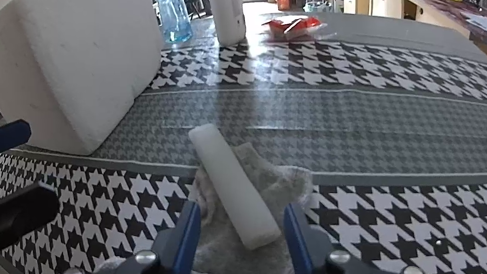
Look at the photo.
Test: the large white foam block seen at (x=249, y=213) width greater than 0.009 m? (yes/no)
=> yes
